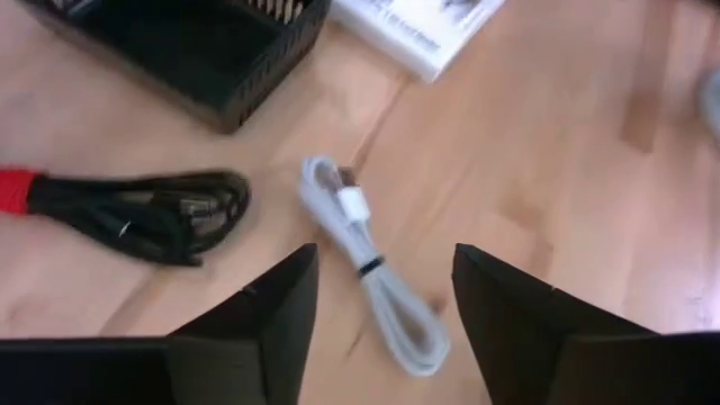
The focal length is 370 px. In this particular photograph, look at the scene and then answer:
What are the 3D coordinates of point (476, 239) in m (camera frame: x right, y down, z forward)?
(0.065, 0.021, 0.200)

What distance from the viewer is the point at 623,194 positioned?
226 millimetres

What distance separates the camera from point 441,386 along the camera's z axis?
167 millimetres

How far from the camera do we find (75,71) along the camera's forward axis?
0.205 meters

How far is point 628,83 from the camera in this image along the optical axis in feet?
0.876

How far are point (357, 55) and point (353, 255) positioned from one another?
13.9 cm

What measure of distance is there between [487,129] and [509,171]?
0.030 metres

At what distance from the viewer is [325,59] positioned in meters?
0.235

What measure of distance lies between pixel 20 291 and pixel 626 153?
1.123 feet

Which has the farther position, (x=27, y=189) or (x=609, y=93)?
(x=609, y=93)

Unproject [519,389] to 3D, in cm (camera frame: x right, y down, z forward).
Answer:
(3.2, 3.7, 7.1)

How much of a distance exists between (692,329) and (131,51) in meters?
0.352

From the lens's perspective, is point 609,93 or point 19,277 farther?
point 609,93

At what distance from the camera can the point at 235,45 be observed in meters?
0.224

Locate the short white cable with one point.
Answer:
[366,270]

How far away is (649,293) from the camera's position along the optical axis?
20.2cm

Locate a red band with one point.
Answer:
[15,191]

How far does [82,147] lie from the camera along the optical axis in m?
0.188

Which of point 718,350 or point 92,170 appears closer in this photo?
point 718,350
